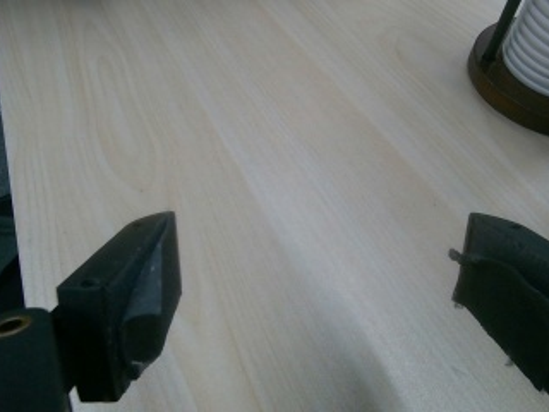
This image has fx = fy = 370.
### Pixel [232, 78] further away than pixel [338, 184]?
[1] No
[2] Yes
[2] Yes

### Which has the larger distance to the camera, pixel [508, 253] or pixel [448, 186]?
[1] pixel [448, 186]
[2] pixel [508, 253]
[1] pixel [448, 186]

### I want to know how far pixel [421, 364] is from the camera.
[1] 20.5 inches
[2] 5.4 inches
[3] 8.5 inches
[4] 13.2 inches
[2] 5.4 inches

### How far does the camera sit from pixel [371, 35]?
[1] 10.3 inches
[2] 6.4 inches
[1] 10.3 inches

